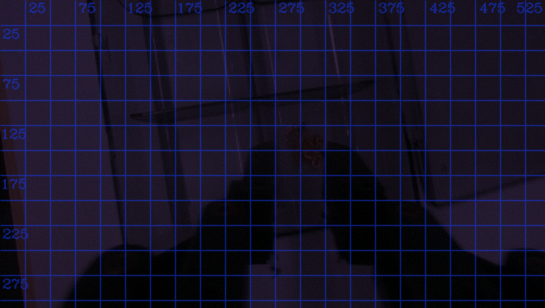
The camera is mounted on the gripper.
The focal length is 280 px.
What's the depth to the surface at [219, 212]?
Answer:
6cm
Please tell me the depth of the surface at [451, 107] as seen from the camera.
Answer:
16cm
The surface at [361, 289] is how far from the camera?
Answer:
16cm
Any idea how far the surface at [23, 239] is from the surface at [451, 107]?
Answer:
25cm
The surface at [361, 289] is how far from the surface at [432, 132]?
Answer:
10cm
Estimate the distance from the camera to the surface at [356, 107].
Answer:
16cm
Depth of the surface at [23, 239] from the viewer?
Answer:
15cm
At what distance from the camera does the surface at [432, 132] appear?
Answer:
16cm
